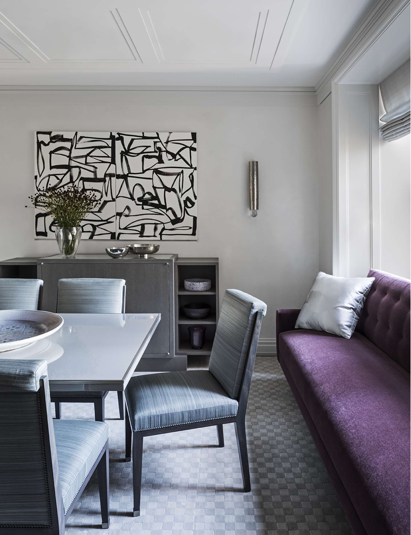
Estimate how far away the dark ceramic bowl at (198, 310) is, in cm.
365.4
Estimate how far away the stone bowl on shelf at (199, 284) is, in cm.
360.4
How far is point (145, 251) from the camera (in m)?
3.543
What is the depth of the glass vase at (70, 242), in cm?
348.8
